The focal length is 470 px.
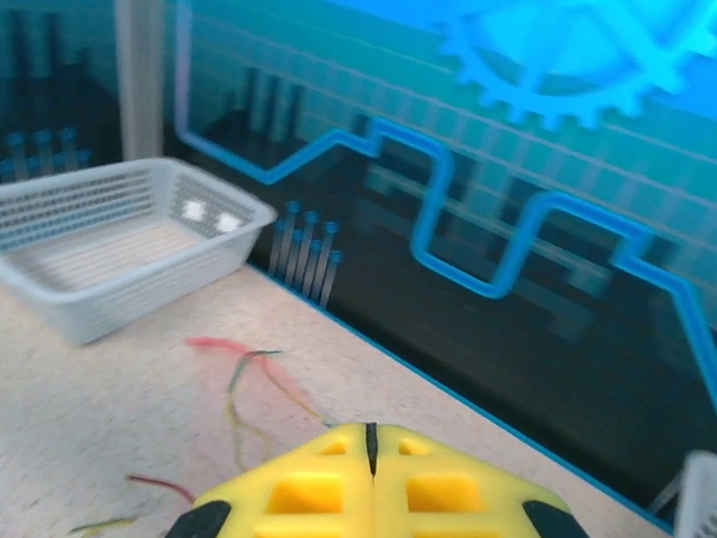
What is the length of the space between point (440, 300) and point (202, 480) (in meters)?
0.35

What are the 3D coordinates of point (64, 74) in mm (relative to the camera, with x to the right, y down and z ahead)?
(-438, -290, 705)

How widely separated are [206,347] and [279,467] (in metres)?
0.56

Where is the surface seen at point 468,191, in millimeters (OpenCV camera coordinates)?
(128, -89, 546)

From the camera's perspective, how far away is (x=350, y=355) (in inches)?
25.35

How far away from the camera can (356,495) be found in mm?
65

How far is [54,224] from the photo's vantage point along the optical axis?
2.229ft

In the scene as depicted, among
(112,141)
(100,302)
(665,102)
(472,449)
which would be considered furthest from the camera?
(112,141)

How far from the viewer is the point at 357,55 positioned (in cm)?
57.3

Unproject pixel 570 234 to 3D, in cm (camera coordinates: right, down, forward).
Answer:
(22.6, -3.7, 49.5)

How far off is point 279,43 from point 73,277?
16.70 inches

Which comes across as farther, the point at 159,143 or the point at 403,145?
the point at 159,143

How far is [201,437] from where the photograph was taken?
48.9cm

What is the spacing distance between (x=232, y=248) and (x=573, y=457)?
0.54 m

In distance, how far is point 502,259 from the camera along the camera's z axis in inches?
21.61

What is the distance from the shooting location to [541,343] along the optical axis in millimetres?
553

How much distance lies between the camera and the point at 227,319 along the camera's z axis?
65.2cm

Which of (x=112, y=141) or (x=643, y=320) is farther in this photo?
(x=112, y=141)

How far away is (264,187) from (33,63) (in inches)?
14.07

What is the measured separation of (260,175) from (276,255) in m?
0.13

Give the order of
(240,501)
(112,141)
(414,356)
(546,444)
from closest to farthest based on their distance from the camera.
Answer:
(240,501) < (546,444) < (414,356) < (112,141)

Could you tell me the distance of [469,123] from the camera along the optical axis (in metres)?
0.52

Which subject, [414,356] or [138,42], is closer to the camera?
[414,356]
